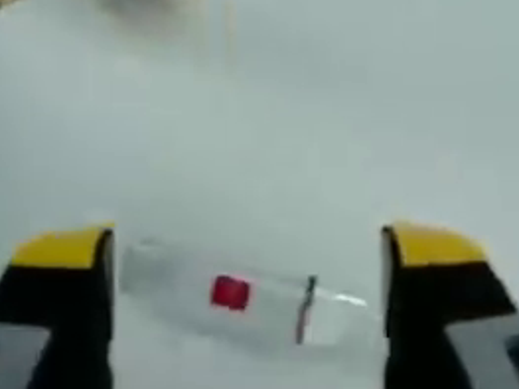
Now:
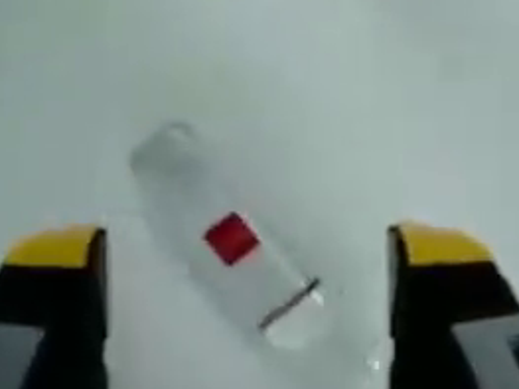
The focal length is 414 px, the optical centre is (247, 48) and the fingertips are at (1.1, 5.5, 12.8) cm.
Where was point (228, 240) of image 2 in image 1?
[228, 295]
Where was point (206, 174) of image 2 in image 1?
[183, 264]
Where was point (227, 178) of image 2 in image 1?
[201, 257]
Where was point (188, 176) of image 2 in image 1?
[169, 272]
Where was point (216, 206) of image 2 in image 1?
[205, 280]
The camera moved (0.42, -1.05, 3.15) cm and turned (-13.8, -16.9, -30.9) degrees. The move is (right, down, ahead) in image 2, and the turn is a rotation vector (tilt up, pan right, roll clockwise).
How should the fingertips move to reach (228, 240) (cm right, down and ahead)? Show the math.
Match in image 1: (228, 295)
Lens distortion: too large to triangulate
Depth by eye ≈ 13.3 cm
Right of the camera ≈ -0.6 cm
Down from the camera ≈ 6.7 cm
Offset = (right, down, depth) - fingertips = (-0.6, 6.7, 13.3) - (1.1, 5.5, 12.8) = (-1.7, 1.2, 0.5) cm
Between the fingers? maybe
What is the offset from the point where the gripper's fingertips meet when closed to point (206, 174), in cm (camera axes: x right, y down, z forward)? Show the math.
Match in image 1: (183, 264)
Lens distortion: too large to triangulate
Depth by eye ≈ 17.6 cm
Right of the camera ≈ -1.8 cm
Down from the camera ≈ 5.6 cm
Offset = (right, down, depth) - fingertips = (-1.8, 5.6, 17.6) - (1.1, 5.5, 12.8) = (-2.9, 0.1, 4.8) cm
Between the fingers? no
